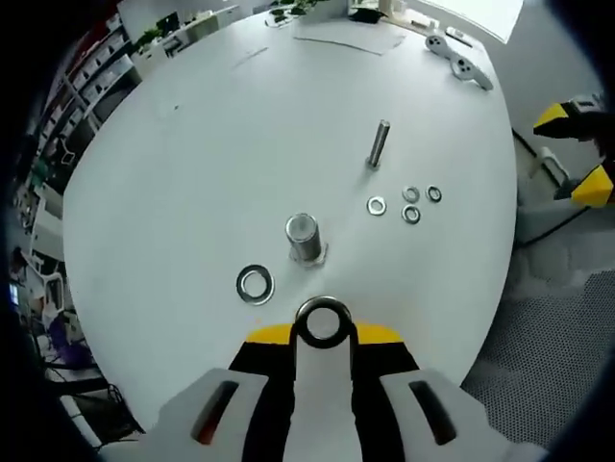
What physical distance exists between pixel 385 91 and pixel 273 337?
1.106 feet

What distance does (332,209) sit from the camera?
0.630 feet

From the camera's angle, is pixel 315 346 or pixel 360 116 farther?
pixel 360 116

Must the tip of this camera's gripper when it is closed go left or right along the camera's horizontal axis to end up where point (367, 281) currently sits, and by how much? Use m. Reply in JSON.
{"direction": "right", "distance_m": 0.043}

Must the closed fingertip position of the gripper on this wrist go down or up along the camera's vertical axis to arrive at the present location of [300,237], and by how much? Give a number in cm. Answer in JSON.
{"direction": "up", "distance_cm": 4.9}

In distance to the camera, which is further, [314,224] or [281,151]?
[281,151]

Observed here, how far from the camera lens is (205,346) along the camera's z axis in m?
0.156

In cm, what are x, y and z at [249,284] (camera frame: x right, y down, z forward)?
(-6.5, 4.5, 17.4)

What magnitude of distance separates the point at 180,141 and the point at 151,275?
19.8 centimetres

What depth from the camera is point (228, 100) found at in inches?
9.92

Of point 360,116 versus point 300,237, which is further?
point 360,116

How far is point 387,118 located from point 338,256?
0.631 ft

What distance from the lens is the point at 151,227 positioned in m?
0.193

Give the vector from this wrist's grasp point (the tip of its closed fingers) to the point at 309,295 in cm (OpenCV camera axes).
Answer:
(-0.7, 0.1, 4.6)

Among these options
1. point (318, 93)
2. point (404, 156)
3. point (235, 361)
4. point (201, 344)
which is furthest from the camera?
point (318, 93)

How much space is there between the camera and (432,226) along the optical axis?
0.185m

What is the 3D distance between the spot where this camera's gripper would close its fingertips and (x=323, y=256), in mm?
56

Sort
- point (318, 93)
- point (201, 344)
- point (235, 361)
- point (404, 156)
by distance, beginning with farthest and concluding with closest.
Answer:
point (318, 93)
point (404, 156)
point (201, 344)
point (235, 361)

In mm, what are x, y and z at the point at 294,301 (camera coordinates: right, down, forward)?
(-23, 58, 169)

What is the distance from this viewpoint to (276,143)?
0.712 feet

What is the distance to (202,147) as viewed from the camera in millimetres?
223

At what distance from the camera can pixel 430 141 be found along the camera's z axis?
0.713ft

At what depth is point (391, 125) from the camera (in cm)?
22.4

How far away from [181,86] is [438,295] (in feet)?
2.026

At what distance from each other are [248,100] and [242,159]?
0.123 meters

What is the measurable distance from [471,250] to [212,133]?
0.355 metres

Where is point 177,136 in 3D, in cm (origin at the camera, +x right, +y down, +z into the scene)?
(-22.9, -15.7, 23.6)
